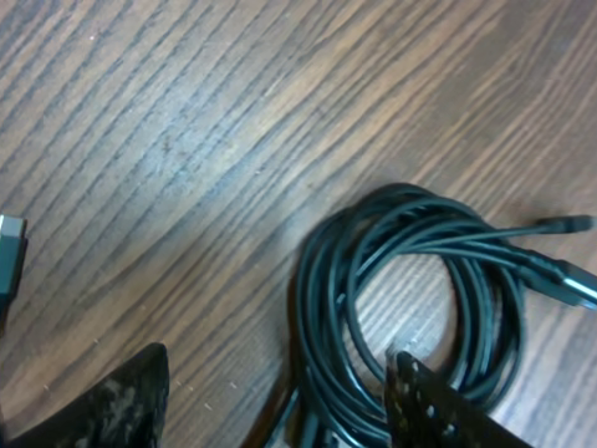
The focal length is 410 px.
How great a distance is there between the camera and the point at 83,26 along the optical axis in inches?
6.07

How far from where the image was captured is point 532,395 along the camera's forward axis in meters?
0.190

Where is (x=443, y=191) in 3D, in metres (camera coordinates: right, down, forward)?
(0.065, -0.015, 0.183)

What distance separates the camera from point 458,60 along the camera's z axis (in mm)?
186

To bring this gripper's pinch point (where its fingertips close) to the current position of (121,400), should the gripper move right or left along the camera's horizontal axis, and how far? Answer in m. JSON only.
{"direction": "left", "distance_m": 0.025}

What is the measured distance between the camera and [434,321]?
181 millimetres

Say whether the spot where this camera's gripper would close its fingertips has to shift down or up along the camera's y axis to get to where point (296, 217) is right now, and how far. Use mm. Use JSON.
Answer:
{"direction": "up", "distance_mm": 37}

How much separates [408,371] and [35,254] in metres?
0.140

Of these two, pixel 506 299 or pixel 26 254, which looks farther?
pixel 506 299

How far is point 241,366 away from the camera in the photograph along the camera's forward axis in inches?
6.43

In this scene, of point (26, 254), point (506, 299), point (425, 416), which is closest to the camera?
point (425, 416)

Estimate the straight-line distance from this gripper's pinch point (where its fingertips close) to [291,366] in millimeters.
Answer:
77

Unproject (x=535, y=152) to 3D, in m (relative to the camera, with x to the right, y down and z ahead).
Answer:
(0.111, -0.034, 0.193)

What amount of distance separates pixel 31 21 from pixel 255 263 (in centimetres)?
12.8

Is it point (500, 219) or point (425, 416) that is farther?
point (500, 219)

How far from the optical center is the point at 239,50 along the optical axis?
0.166m

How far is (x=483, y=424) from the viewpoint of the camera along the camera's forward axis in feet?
0.203

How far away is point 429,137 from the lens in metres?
0.182

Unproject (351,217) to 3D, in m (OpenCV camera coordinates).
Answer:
(0.022, -0.003, 0.168)

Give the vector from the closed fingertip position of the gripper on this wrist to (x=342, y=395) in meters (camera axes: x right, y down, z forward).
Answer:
(0.021, 0.031, 0.058)

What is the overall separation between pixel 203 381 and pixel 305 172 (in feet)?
0.310

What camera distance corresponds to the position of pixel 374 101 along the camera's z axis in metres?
0.177

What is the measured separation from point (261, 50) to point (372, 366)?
139 millimetres

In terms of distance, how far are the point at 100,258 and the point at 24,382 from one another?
0.177 feet

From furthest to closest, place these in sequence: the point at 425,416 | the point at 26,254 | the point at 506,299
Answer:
1. the point at 506,299
2. the point at 26,254
3. the point at 425,416

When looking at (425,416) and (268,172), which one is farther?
(268,172)

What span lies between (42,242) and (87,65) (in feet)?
0.232
